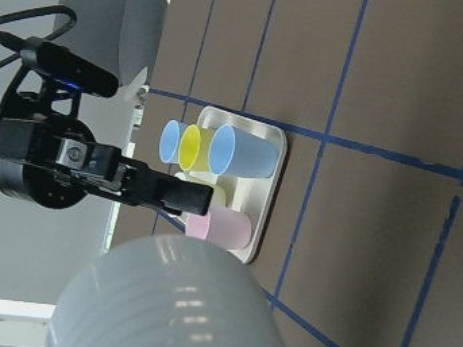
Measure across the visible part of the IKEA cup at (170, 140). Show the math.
Real size: about 7.7 cm
Edges: (165, 162), (176, 120)
Size in pixels = sqrt((176 - 165)^2 + (162 - 120)^2) = 43 px
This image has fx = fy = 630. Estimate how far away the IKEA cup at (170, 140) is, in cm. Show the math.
Distance from the camera = focal length * real size / size in pixels = 630 * 7.7 / 43 = 112.8 cm
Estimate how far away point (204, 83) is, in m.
1.216
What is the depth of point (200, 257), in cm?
18.3
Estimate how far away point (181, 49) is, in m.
1.349
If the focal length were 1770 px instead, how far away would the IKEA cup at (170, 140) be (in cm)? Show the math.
Distance from the camera = focal length * real size / size in pixels = 1770 * 7.7 / 43 = 317.0 cm
